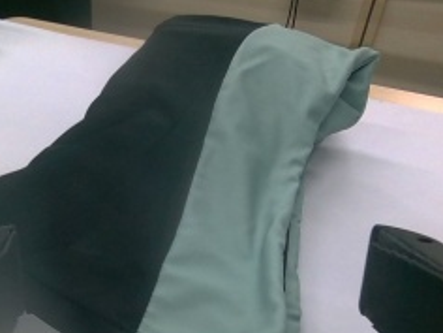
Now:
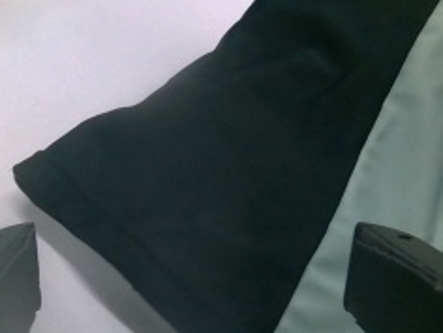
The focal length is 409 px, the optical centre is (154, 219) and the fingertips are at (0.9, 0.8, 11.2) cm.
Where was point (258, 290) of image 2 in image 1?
[127, 289]
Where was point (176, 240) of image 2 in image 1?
[57, 266]
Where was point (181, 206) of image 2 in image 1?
[59, 239]
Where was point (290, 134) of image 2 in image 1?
[140, 172]
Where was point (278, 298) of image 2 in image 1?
[144, 292]
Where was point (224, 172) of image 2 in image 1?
[92, 208]
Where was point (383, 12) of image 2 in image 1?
[193, 79]
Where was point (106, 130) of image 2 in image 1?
out of view
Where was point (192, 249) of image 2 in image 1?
[71, 270]
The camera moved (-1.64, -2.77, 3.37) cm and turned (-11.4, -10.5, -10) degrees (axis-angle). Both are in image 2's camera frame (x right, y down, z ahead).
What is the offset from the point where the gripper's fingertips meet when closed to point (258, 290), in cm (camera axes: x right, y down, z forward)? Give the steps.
Match in image 1: (127, 289)
Lens distortion: small
Without the rotation = (127, 289) rotated by (11.4, 10.5, 10) degrees = (197, 208)
Shift in y = 208 − 290 = -82 px
Pixels from centre = 208 − 219 = -11 px
Depth = (focal length × move down − pixels from centre × move ahead) ÷ shift = (409 × (-2.77) − (-11) × 3.37) ÷ (-82) = (-1132.93 − (-37.07)) ÷ (-82) = -1095.86 ÷ (-82) = 13.4 cm
Right of the camera = (x − centre x) × depth ÷ focal length = (258 − 154) × 13.4 ÷ 409 = 3.4 cm
Down from the camera = (y − centre y) × depth ÷ focal length = (290 − 219) × 13.4 ÷ 409 = 2.3 cm
Offset = (right, down, depth) − fingertips = (3.4, 2.3, 13.4) − (0.9, 0.8, 11.2) = (2.5, 1.5, 2.2) cm
Between the fingers? no
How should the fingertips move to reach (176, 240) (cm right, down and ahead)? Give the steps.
Match in image 1: (57, 266)
Lens distortion: small
Without the rotation = (57, 266) rotated by (11.4, 10.5, 10) degrees = (134, 174)
Shift in y = 174 − 240 = -66 px
Pixels from centre = 174 − 219 = -45 px
Depth = (focal length × move down − pixels from centre × move ahead) ÷ shift = (409 × (-2.77) − (-45) × 3.37) ÷ (-66) = (-1132.93 − (-151.65)) ÷ (-66) = -981.28 ÷ (-66) = 14.9 cm
Right of the camera = (x − centre x) × depth ÷ focal length = (176 − 154) × 14.9 ÷ 409 = 0.8 cm
Down from the camera = (y − centre y) × depth ÷ focal length = (240 − 219) × 14.9 ÷ 409 = 0.8 cm
Offset = (right, down, depth) − fingertips = (0.8, 0.8, 14.9) − (0.9, 0.8, 11.2) = (-0.1, 0.0, 3.7) cm
Between the fingers? no
